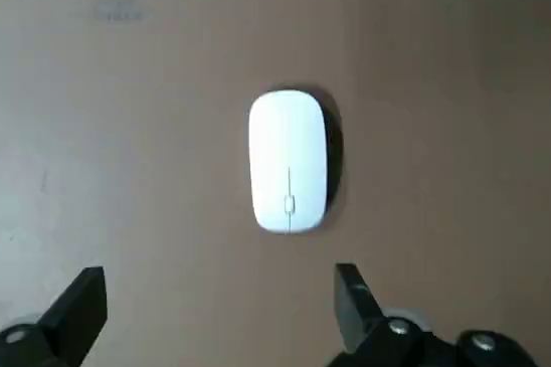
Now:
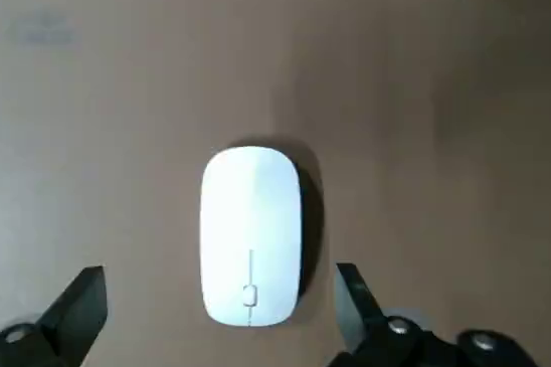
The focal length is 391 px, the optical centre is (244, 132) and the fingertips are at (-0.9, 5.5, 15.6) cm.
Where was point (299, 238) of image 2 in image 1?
[324, 158]
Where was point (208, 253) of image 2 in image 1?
[256, 172]
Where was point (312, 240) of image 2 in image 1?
[336, 157]
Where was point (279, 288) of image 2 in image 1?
[311, 197]
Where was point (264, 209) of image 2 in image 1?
[297, 137]
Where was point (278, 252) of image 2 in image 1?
[309, 169]
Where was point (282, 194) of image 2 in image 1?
[310, 125]
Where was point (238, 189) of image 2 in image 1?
[277, 123]
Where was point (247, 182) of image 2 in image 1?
[284, 117]
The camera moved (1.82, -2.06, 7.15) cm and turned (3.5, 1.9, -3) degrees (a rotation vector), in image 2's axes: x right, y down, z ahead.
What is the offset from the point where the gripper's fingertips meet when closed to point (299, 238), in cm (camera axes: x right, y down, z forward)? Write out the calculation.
Match in image 1: (324, 158)
Lens distortion: small
Corrected for the turn = (324, 158) rotated by (-3.5, -1.9, 3) degrees = (309, 186)
Disparity in y = 186 - 238 = -52 px
Pixels from centre = 186 - 132 = 54 px
Depth = (focal length × move down - pixels from centre × move ahead) / disparity = (391 × (-2.06) - 54 × 7.15) / (-52) = (-805.46 - 386.1) / (-52) = -1191.56 / (-52) = 22.9 cm
Right of the camera = (x - centre x) × depth / focal length = (299 - 244) × 22.9 / 391 = 3.2 cm
Down from the camera = (y - centre y) × depth / focal length = (238 - 132) × 22.9 / 391 = 6.2 cm
Offset = (right, down, depth) - fingertips = (3.2, 6.2, 22.9) - (-0.9, 5.5, 15.6) = (4.1, 0.7, 7.3) cm
Between the fingers? no
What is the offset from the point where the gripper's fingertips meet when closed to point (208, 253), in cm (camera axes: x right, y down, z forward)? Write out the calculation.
Match in image 1: (256, 172)
Lens distortion: small
Corrected for the turn = (256, 172) rotated by (-3.5, -1.9, 3) degrees = (240, 197)
Disparity in y = 197 - 253 = -56 px
Pixels from centre = 197 - 132 = 65 px
Depth = (focal length × move down - pixels from centre × move ahead) / disparity = (391 × (-2.06) - 65 × 7.15) / (-56) = (-805.46 - 464.75) / (-56) = -1270.21 / (-56) = 22.7 cm
Right of the camera = (x - centre x) × depth / focal length = (208 - 244) × 22.7 / 391 = -2.1 cm
Down from the camera = (y - centre y) × depth / focal length = (253 - 132) × 22.7 / 391 = 7.0 cm
Offset = (right, down, depth) - fingertips = (-2.1, 7.0, 22.7) - (-0.9, 5.5, 15.6) = (-1.2, 1.5, 7.1) cm
Between the fingers? no
